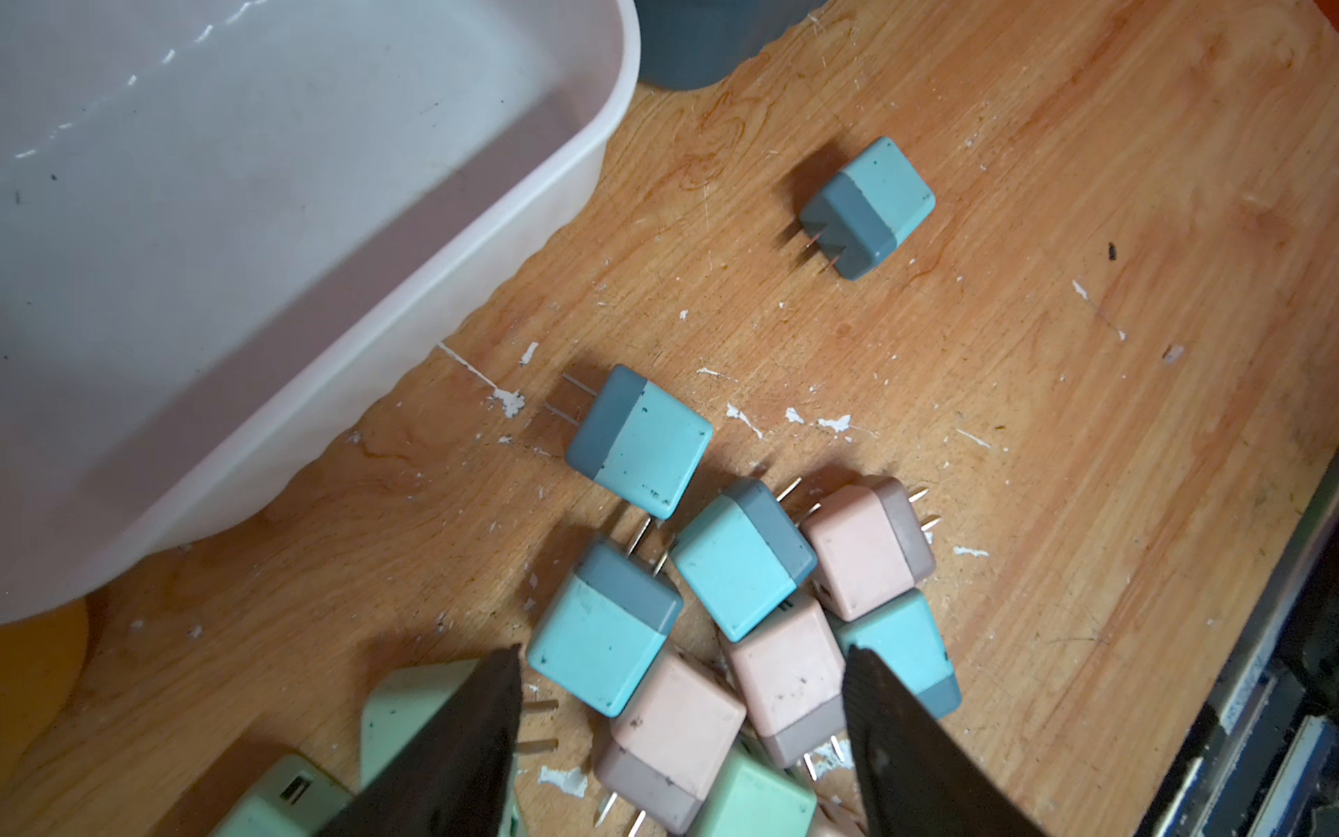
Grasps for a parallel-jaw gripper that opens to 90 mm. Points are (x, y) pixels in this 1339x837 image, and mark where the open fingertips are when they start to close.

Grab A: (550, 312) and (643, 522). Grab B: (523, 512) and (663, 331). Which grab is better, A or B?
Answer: B

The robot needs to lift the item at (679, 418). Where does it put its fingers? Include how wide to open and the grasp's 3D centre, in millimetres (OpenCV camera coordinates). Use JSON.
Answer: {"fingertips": [[593, 512], [678, 384]], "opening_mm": 61, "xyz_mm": [-16, 16, 194]}

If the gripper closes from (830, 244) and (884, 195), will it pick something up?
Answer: No

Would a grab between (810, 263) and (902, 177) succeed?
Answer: Yes

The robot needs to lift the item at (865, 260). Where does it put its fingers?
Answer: [[791, 169], [905, 281]]

